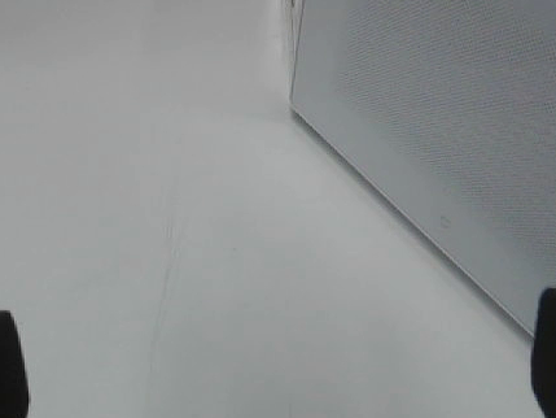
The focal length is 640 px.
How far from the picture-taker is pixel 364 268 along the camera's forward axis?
46.0cm

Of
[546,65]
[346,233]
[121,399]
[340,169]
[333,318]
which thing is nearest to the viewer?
[546,65]

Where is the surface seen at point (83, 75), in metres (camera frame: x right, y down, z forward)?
(-0.176, -0.120, 0.579)

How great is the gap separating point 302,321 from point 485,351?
0.121m

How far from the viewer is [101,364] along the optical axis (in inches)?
15.77

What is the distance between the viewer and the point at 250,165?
0.519m

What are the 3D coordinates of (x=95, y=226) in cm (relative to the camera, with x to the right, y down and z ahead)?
(-13.3, 1.3, 46.9)

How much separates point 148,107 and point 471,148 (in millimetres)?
286

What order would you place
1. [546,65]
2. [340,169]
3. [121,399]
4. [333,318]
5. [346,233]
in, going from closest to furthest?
[546,65], [121,399], [333,318], [346,233], [340,169]

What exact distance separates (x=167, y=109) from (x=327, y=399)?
0.288m

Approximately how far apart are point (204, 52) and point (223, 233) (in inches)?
8.74

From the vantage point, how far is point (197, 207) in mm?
487

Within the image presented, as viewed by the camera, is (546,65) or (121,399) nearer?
(546,65)

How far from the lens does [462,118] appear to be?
399 millimetres

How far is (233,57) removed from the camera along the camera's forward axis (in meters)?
0.611

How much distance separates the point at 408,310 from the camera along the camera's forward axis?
0.440 metres

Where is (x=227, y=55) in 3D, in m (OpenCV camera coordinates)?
(-0.049, -0.148, 0.613)

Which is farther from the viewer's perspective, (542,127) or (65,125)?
(65,125)

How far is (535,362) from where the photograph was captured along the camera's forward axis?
0.123 meters

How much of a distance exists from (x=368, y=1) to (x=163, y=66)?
0.240 meters

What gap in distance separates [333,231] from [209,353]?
0.134 meters

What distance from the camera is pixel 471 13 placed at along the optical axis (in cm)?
36.1

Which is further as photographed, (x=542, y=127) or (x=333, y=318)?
(x=333, y=318)
